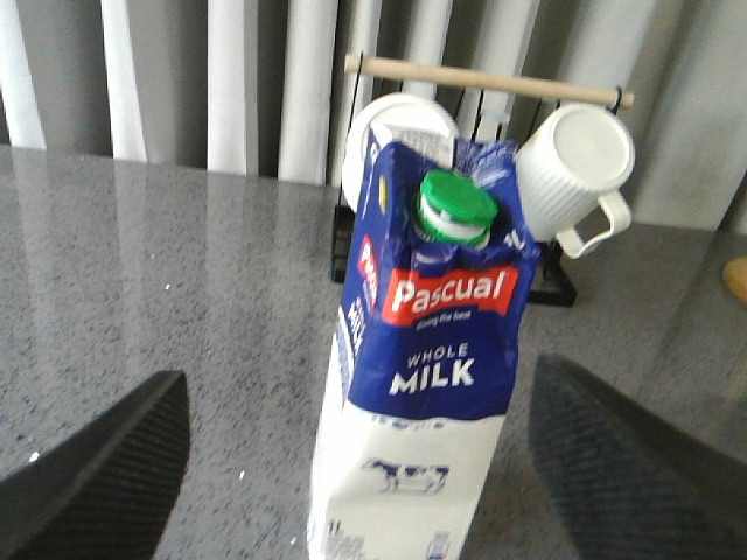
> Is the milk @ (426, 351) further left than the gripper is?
Nope.
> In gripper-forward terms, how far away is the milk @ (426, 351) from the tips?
For the fingertips to be even with the milk @ (426, 351), the arm must advance 9.4 cm.
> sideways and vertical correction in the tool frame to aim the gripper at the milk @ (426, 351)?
To center the milk @ (426, 351) on the tool axis, the gripper moves 2.2 cm right and 3.9 cm down.
